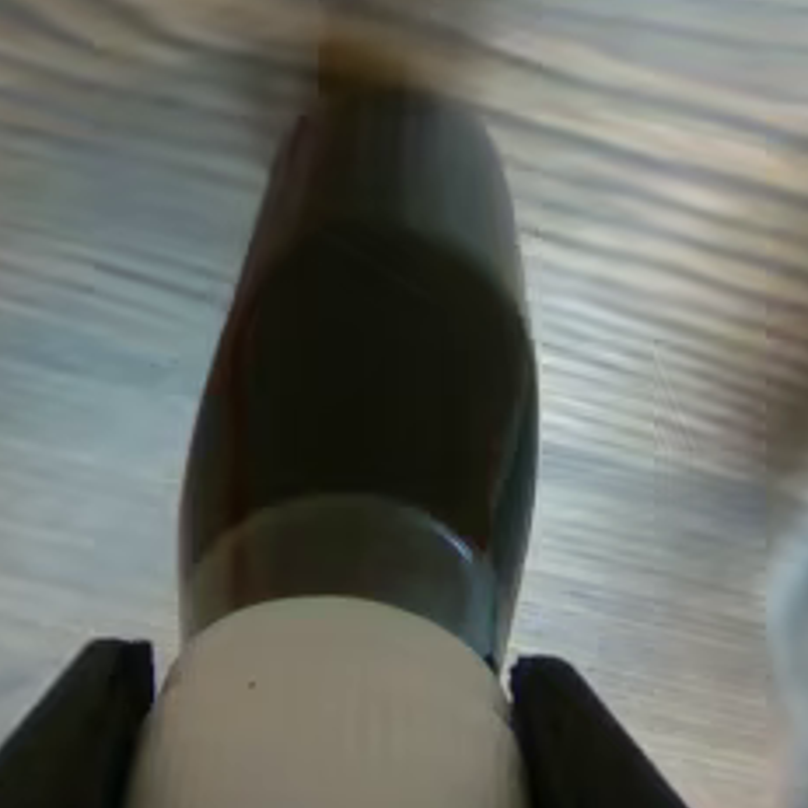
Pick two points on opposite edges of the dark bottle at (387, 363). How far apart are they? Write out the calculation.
Physical size ≈ 3.3 cm
Endpoints: (220, 350), (534, 375)
Size in pixels = √((534 − 220)² + (375 − 350)²) = 315 px
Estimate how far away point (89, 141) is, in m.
0.18
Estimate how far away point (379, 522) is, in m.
0.10
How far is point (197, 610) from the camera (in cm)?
9.6
